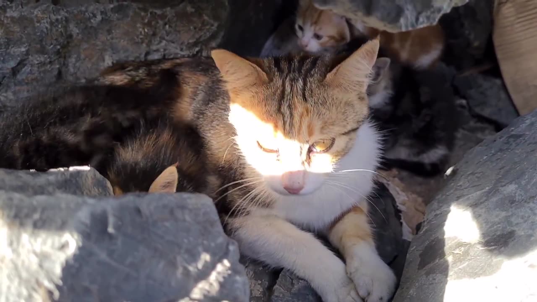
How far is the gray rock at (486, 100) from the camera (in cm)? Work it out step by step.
Edges: (473, 73), (499, 127)
Real span ≈ 6.2 cm
Span in pixels = √((499 - 473)² + (127 - 73)²) = 60 px
Focal length ≈ 1060 px
Depth = focal length × real span / span in pixels = 1060 × 6.2 / 60 = 109.5 cm
